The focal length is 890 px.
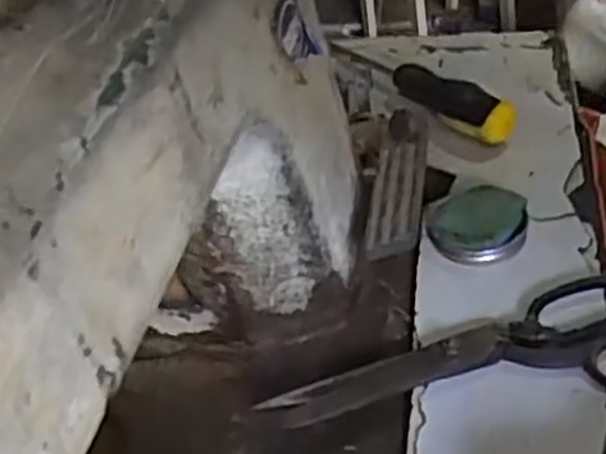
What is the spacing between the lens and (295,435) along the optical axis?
408mm

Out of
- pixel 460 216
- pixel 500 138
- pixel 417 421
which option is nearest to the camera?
pixel 417 421

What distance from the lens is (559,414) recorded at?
1.288 feet

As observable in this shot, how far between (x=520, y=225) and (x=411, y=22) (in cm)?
182.2

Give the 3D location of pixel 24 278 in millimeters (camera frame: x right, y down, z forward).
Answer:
(-58, 11, 196)

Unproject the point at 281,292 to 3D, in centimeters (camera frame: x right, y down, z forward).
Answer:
(-1.0, 3.2, 43.8)

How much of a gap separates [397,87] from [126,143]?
40.6 cm

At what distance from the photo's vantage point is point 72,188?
21.4cm

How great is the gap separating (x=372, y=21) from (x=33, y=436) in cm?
212.0

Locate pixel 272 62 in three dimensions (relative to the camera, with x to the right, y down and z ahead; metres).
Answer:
(-0.012, -0.068, 0.368)

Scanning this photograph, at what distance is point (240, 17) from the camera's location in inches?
13.27

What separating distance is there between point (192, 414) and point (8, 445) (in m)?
0.256

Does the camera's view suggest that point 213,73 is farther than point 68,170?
Yes

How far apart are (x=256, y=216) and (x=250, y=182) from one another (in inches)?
0.82

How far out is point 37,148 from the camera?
0.214m

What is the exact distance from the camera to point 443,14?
2171 mm

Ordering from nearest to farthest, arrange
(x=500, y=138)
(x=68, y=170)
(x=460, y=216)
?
(x=68, y=170) → (x=460, y=216) → (x=500, y=138)

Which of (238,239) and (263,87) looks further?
(238,239)

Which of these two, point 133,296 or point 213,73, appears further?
point 213,73

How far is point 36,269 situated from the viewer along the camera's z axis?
0.654 feet

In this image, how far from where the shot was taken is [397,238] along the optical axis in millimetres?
424

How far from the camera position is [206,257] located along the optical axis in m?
0.414

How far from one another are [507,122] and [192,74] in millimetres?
305
